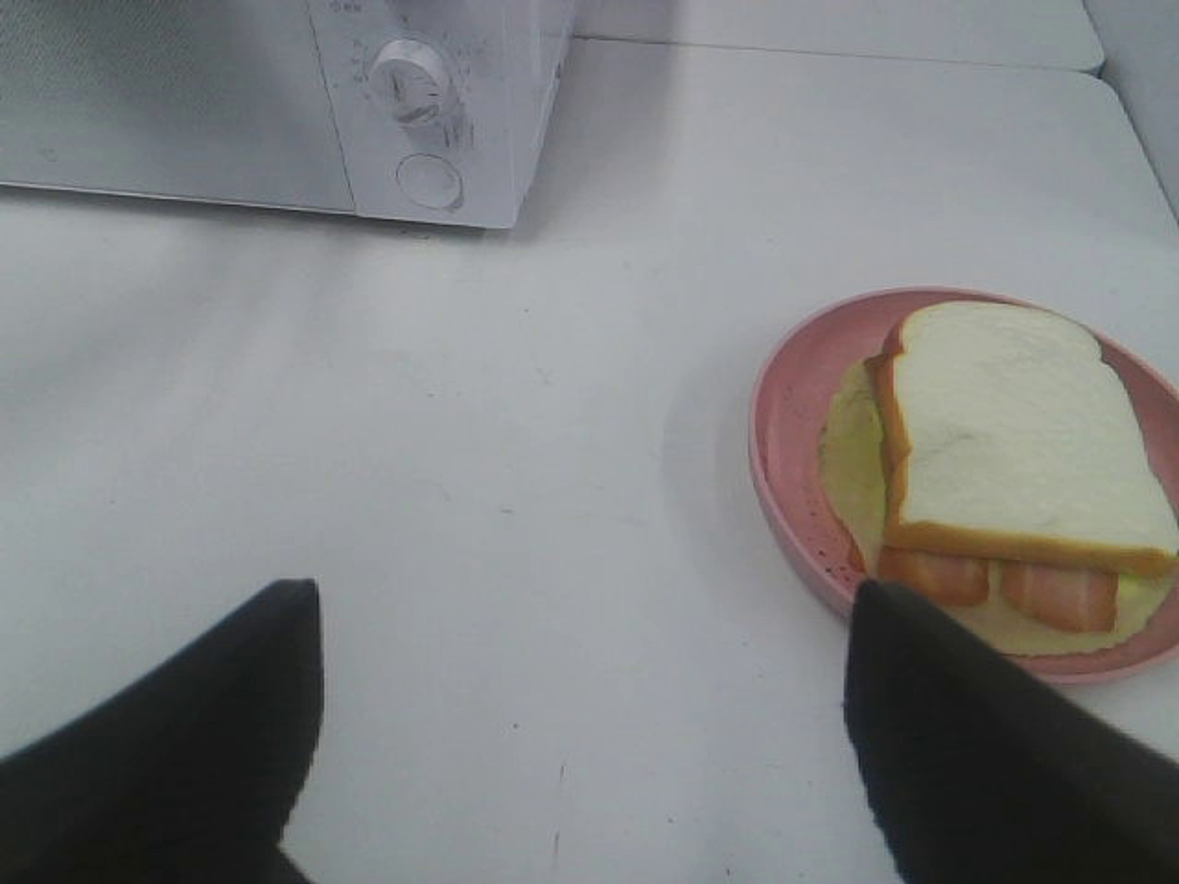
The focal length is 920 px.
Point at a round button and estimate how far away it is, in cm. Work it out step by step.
Pixel: (431, 183)
Opposite edges: (398, 182), (461, 182)
Size in the image = 461 - 398 = 63 px
Real size ≈ 3.5 cm
Depth = focal length · real size / size in the image = 920 · 3.5 / 63 = 51.1 cm
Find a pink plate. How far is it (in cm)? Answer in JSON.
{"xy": [800, 376], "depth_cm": 45.3}
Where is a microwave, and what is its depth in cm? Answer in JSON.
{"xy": [371, 109], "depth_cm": 47.2}
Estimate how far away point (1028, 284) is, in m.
0.53
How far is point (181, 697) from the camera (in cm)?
8.6
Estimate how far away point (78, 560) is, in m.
0.40
